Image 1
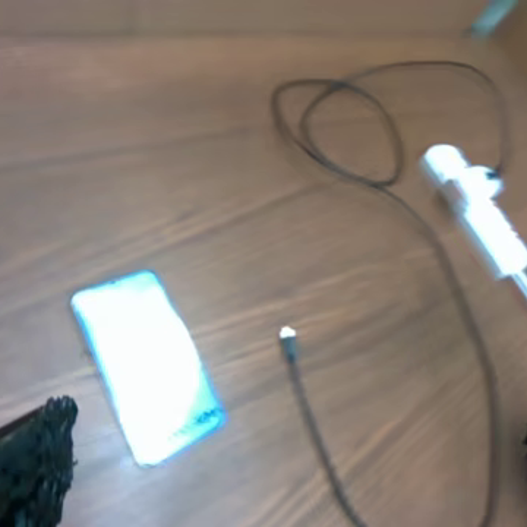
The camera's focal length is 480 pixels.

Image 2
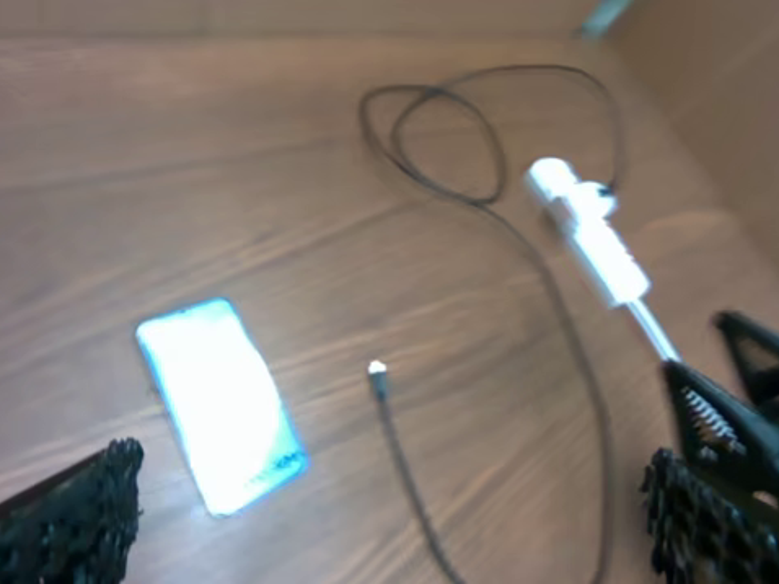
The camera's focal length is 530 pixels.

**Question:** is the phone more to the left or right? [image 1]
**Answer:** Left

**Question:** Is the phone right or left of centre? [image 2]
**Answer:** Left

